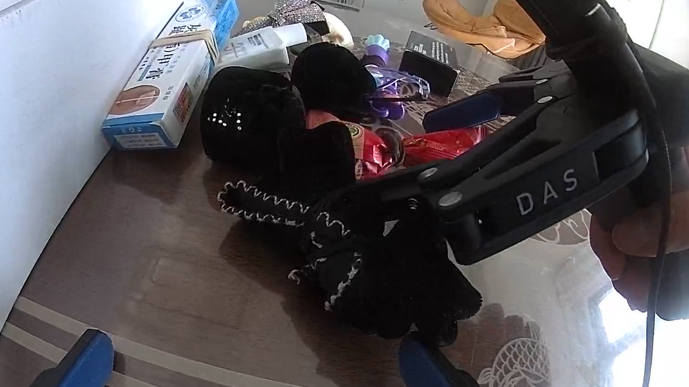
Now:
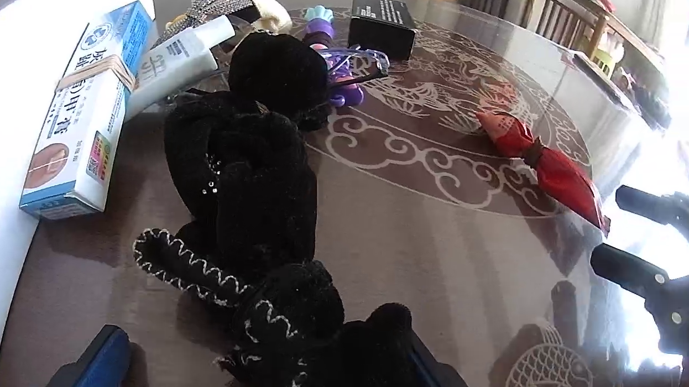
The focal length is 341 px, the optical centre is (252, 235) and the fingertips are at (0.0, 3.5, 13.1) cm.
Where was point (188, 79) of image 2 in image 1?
[263, 66]
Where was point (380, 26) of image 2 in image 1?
[428, 62]
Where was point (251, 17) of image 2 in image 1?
[322, 31]
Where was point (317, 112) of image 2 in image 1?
[363, 117]
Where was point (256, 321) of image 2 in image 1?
[318, 229]
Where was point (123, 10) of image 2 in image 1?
out of view
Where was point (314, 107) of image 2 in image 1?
[361, 112]
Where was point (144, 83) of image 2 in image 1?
[225, 60]
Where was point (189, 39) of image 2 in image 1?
[270, 35]
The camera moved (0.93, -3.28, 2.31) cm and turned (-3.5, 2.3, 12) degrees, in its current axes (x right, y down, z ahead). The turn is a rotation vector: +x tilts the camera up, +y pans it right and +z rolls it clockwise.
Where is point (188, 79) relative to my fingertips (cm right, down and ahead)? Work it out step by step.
Same point in image 1: (263, 66)
Lens distortion: too large to triangulate
Depth by eye ~ 16.2 cm
Right of the camera ~ -3.4 cm
Down from the camera ~ -8.2 cm
From the fingertips = (right, down, depth) - fingertips = (-3.4, -8.2, 16.2) - (0.0, 3.5, 13.1) = (-3.4, -11.7, 3.1) cm
Is that point where the fingertips would close? no
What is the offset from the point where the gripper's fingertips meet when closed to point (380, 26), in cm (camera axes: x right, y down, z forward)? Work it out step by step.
Same point in image 1: (428, 62)
Lens distortion: too large to triangulate
Depth by eye ~ 21.6 cm
Right of the camera ~ 10.0 cm
Down from the camera ~ -16.4 cm
From the fingertips = (right, down, depth) - fingertips = (10.0, -16.4, 21.6) - (0.0, 3.5, 13.1) = (10.0, -19.9, 8.5) cm
Is that point where the fingertips would close? no
